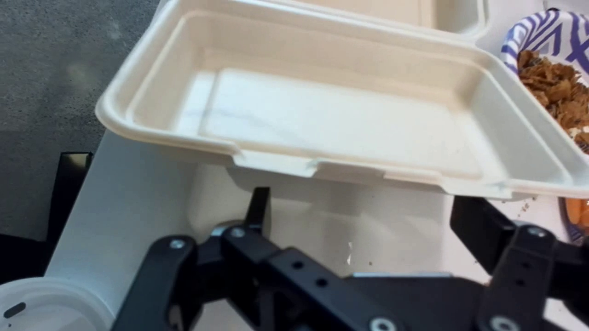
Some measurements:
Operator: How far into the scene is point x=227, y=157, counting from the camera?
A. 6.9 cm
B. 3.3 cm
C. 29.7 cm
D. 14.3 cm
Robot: D.
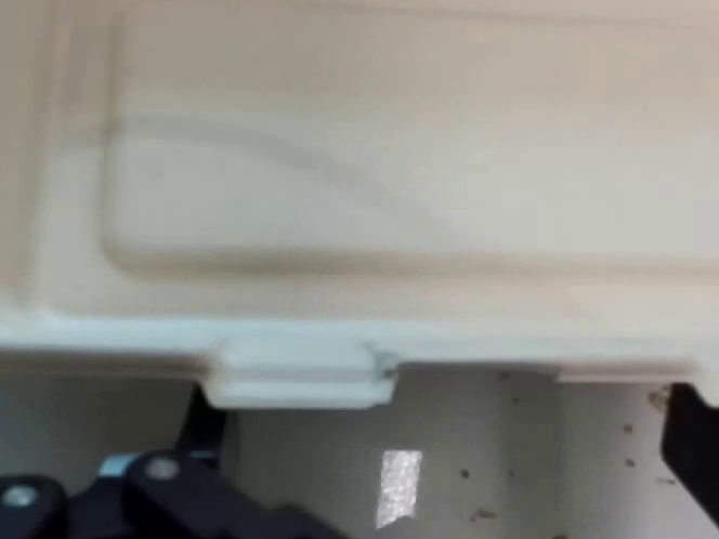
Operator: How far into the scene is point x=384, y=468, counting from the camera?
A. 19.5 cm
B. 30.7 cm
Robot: A.
